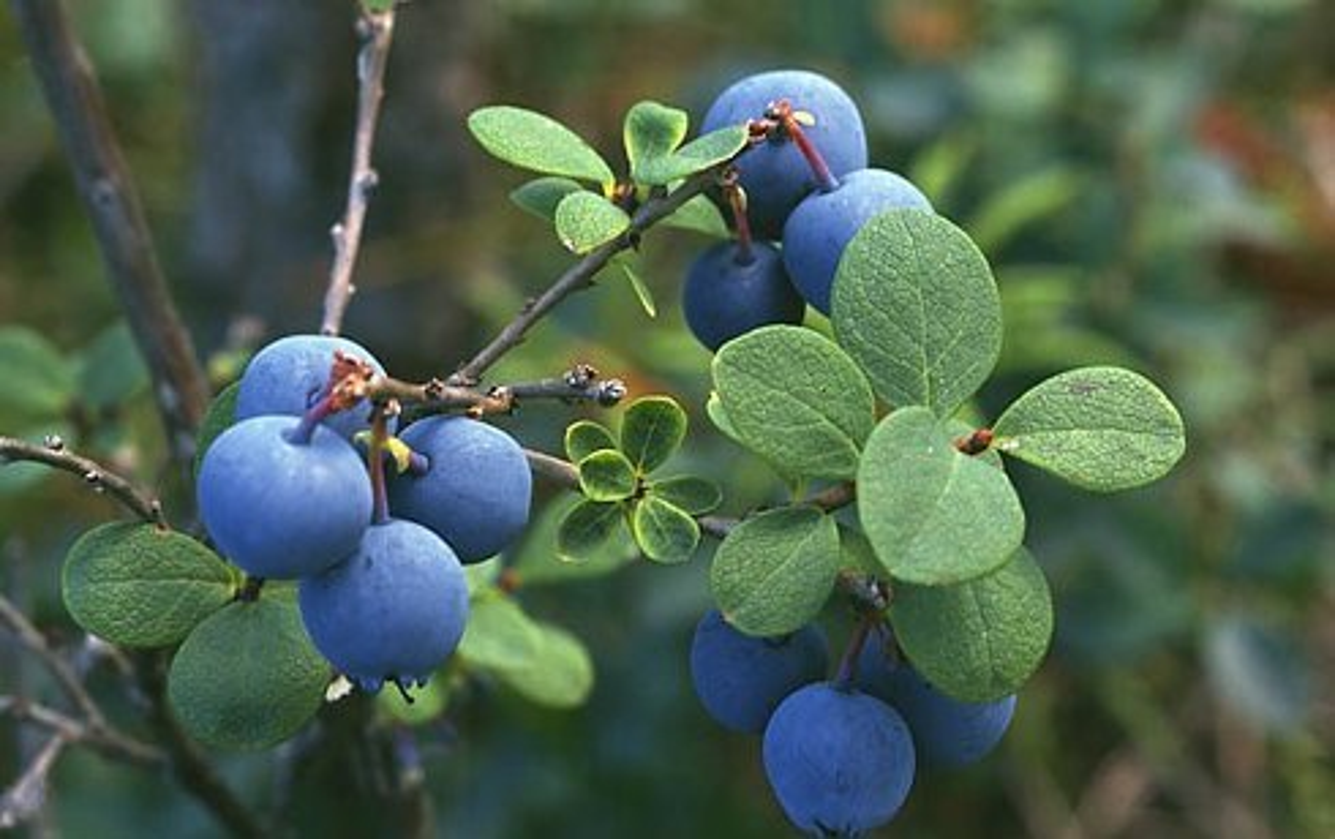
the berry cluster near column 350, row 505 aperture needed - 1.8 centimetres
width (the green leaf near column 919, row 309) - 0.9 centimetres
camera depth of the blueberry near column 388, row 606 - 15.1 centimetres
